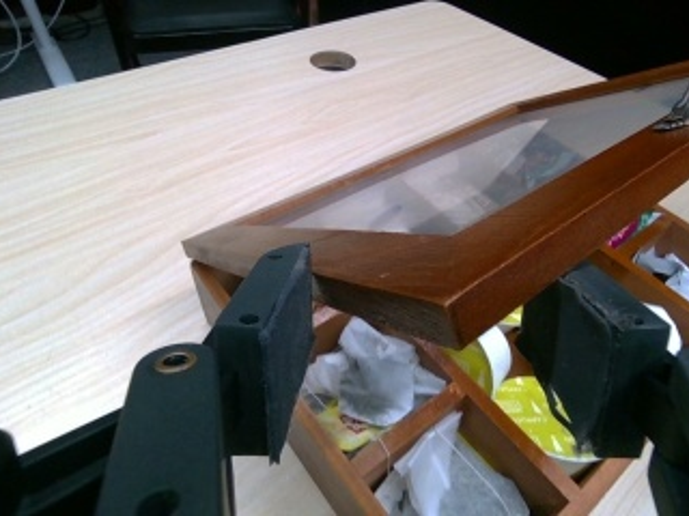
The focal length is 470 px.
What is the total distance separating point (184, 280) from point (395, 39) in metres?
0.409

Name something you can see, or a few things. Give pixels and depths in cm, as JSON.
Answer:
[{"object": "box", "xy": [356, 452], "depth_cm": 18.0}]

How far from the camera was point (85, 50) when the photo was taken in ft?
5.751

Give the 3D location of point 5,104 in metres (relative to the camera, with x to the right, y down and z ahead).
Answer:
(-0.288, -0.131, 0.420)

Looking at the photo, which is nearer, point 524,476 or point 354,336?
point 524,476

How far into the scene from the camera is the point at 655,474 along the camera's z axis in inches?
2.57

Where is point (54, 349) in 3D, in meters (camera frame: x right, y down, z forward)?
(-0.155, 0.049, 0.262)

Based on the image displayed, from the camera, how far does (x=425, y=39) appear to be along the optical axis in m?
0.559

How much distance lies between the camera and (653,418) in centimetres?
6.7

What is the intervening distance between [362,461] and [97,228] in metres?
0.246

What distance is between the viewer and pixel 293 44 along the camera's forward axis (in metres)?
0.529

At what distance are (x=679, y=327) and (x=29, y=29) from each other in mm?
2187

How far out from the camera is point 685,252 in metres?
0.275

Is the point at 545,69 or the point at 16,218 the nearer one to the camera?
the point at 16,218

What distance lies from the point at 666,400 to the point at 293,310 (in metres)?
0.060

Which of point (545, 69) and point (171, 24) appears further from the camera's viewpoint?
point (171, 24)

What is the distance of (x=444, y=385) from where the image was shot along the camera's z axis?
19.9cm

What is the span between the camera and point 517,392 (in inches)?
8.55
